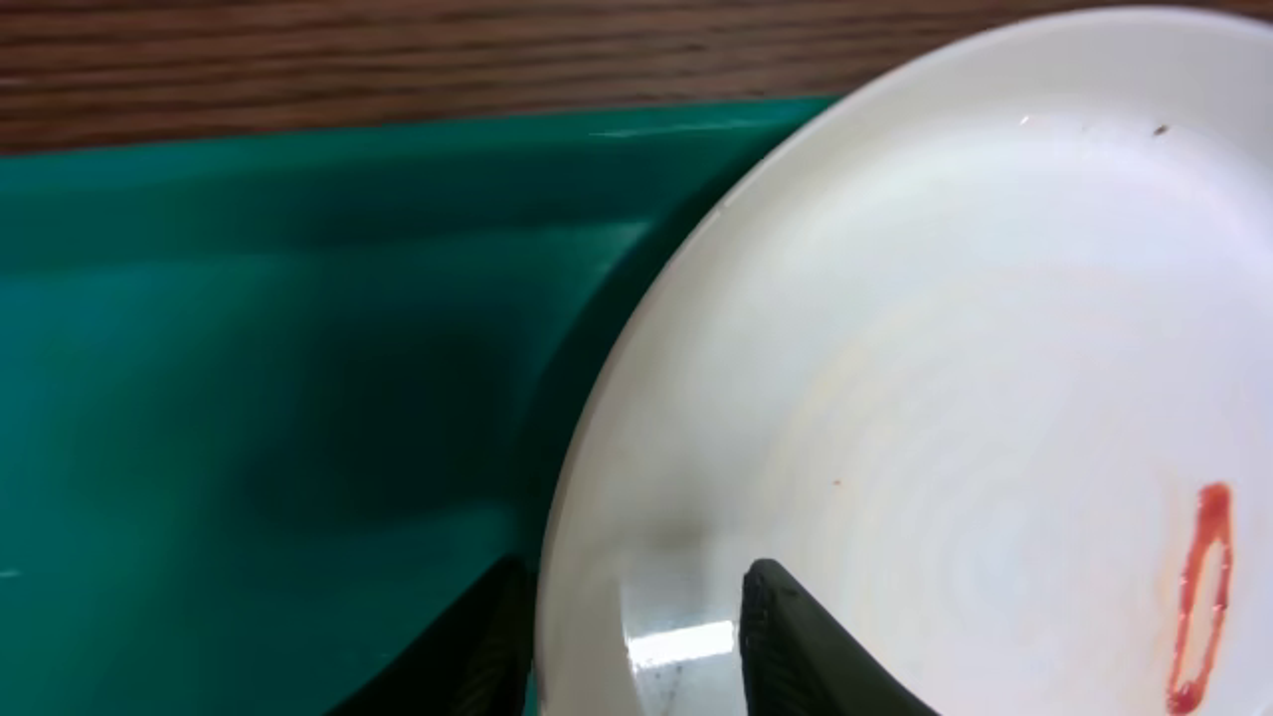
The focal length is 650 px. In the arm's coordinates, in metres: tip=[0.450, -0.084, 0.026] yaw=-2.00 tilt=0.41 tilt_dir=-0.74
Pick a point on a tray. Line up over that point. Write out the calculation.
Tray: at (261, 378)
Where the gripper would land: (622, 549)
Offset right in the image ≈ -0.063 m
Offset up in the image ≈ 0.029 m
Image right, in the arm's axes = (cos(yaw), sin(yaw)) = (cos(-2.00), sin(-2.00)) = (-0.416, -0.909)
Image up, in the arm's axes = (-sin(yaw), cos(yaw)) = (0.909, -0.416)
Move = offset right * image right + offset up * image up = -0.063 * (-0.416, -0.909) + 0.029 * (0.909, -0.416) = (0.053, 0.045) m
Goal = tip + move = (0.450, -0.084) + (0.053, 0.045) = (0.503, -0.039) m
Distance to move = sqrt(0.053^2 + 0.045^2) = 0.070 m
Already lined up (within 0.02 m)? 0.070 >= 0.02, so no
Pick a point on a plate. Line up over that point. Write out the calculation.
Plate: at (955, 378)
Where the gripper would land: (622, 549)
Offset right in the image ≈ 0.064 m
Offset up in the image ≈ 0.029 m
Image right, in the arm's axes = (cos(yaw), sin(yaw)) = (cos(-2.00), sin(-2.00)) = (-0.416, -0.909)
Image up, in the arm's axes = (-sin(yaw), cos(yaw)) = (0.909, -0.416)
Move = offset right * image right + offset up * image up = 0.064 * (-0.416, -0.909) + 0.029 * (0.909, -0.416) = (0.000, -0.070) m
Goal = tip + move = (0.450, -0.084) + (0.000, -0.070) = (0.450, -0.154) m
Distance to move = sqrt(0.000^2 + (-0.070)^2) = 0.070 m
Already lined up (within 0.02 m)? 0.070 >= 0.02, so no
